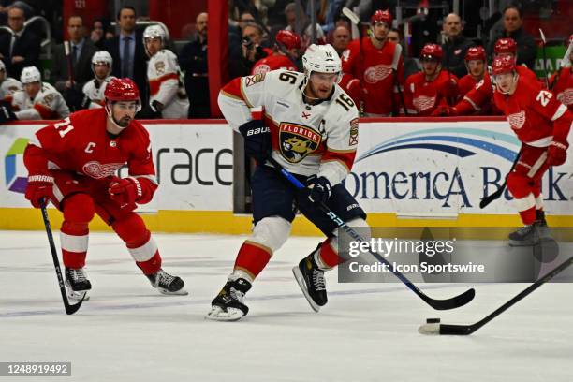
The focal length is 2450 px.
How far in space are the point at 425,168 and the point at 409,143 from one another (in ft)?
0.92

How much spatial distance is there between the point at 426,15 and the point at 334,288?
6.42 meters

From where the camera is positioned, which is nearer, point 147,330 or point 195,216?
point 147,330

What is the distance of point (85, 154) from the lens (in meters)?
12.3

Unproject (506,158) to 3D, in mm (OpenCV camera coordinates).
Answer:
(1684, -248, 18797)

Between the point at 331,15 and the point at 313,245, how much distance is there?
226 centimetres

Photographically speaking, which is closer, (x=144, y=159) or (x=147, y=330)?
(x=147, y=330)

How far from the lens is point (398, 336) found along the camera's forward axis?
9.87 meters

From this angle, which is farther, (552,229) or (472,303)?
(552,229)

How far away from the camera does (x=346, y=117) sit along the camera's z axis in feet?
37.5

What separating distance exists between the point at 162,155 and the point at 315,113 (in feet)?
31.4

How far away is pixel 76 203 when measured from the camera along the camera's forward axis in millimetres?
12031

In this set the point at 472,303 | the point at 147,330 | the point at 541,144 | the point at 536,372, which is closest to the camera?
the point at 536,372

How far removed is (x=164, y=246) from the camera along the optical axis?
18453mm

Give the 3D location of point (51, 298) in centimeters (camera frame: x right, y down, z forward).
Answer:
(-120, 55, 1255)

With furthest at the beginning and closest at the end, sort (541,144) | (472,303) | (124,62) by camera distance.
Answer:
(124,62) > (541,144) > (472,303)

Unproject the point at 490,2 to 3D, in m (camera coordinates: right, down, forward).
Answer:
(1.58, -1.46, 19.00)

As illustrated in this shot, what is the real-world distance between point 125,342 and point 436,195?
9.78 metres

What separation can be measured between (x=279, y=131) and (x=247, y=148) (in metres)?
0.18

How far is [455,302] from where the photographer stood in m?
11.0

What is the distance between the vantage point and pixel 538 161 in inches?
702

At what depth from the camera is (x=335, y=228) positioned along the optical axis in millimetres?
11687

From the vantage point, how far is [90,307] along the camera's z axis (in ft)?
38.9
